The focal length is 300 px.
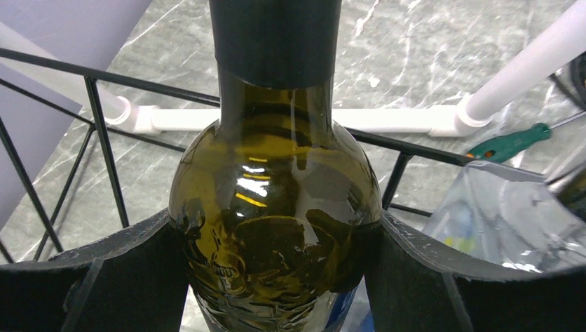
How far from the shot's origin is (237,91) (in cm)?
6.9

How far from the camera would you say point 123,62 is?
40.2 centimetres

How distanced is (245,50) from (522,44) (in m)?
0.42

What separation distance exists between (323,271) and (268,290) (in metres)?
0.02

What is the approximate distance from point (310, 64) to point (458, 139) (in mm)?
324

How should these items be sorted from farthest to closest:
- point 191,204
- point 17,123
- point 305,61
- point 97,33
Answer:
point 97,33 → point 17,123 → point 191,204 → point 305,61

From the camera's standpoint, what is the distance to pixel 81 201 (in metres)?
0.37

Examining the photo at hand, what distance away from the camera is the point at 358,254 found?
98 mm

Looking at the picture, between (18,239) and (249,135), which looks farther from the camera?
(18,239)

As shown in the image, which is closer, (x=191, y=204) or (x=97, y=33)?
(x=191, y=204)

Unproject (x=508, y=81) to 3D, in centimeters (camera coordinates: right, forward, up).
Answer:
(16.2, 22.5, 6.3)

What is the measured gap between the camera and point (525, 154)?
0.33m

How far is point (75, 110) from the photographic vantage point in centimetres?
39.4

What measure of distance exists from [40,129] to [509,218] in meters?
0.48

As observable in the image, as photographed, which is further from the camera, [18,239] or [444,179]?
[18,239]

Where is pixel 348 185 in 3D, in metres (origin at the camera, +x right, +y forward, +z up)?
(0.016, 0.090, -0.006)

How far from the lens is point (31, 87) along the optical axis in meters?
0.35

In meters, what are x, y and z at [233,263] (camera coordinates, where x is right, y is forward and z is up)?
(-0.016, 0.083, -0.027)

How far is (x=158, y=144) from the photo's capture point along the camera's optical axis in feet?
1.18

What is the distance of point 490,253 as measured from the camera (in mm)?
101

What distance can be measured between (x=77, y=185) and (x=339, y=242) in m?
0.40

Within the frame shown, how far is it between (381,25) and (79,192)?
0.43 meters

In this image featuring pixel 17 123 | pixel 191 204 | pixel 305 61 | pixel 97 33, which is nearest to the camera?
pixel 305 61
